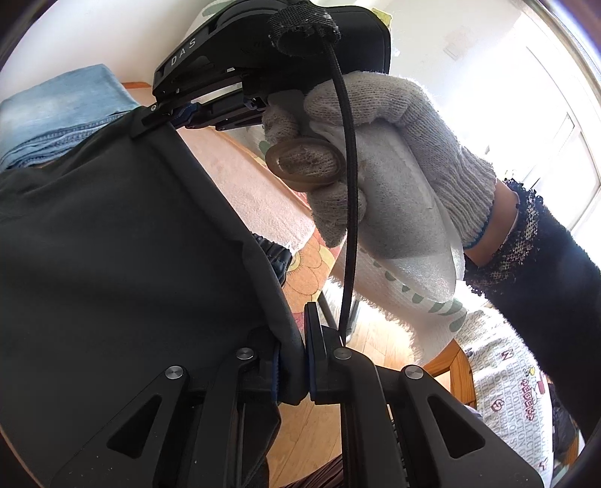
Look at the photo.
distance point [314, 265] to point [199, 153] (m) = 0.24
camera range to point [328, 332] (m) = 0.09
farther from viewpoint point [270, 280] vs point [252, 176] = point [252, 176]
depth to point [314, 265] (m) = 0.29
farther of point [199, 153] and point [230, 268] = point [199, 153]
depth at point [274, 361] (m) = 0.07
